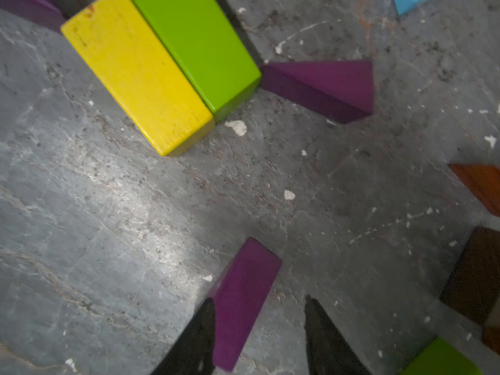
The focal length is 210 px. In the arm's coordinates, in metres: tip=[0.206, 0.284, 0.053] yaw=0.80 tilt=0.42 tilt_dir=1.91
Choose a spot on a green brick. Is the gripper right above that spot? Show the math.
Green brick: at (192, 27)
Spot straight below the gripper: (255, 273)
Error right in the picture: about -0.031 m
Error up in the picture: about 0.114 m
Picture right, in the arm's axes = (cos(yaw), sin(yaw)) = (cos(0.80), sin(0.80)) = (0.697, 0.717)
Picture up, in the arm's axes = (-sin(yaw), cos(yaw)) = (-0.717, 0.697)
Move = error right * picture right + error up * picture up = -0.031 * (0.697, 0.717) + 0.114 * (-0.717, 0.697) = (-0.103, 0.057) m
Goal = tip + move = (0.206, 0.284) + (-0.103, 0.057) = (0.103, 0.341) m
Length of the move = sqrt((-0.103)^2 + 0.057^2) = 0.118 m
Lined up (within 0.02 m)? 0.118 >= 0.02, so no
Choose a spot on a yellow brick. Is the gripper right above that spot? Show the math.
Yellow brick: at (109, 33)
Spot straight below the gripper: (255, 273)
Error right in the picture: about -0.063 m
Error up in the picture: about 0.108 m
Picture right, in the arm's axes = (cos(yaw), sin(yaw)) = (cos(0.80), sin(0.80)) = (0.697, 0.717)
Picture up, in the arm's axes = (-sin(yaw), cos(yaw)) = (-0.717, 0.697)
Move = error right * picture right + error up * picture up = -0.063 * (0.697, 0.717) + 0.108 * (-0.717, 0.697) = (-0.121, 0.030) m
Goal = tip + move = (0.206, 0.284) + (-0.121, 0.030) = (0.085, 0.314) m
Length of the move = sqrt((-0.121)^2 + 0.030^2) = 0.125 m
Lined up (within 0.02 m)? 0.125 >= 0.02, so no
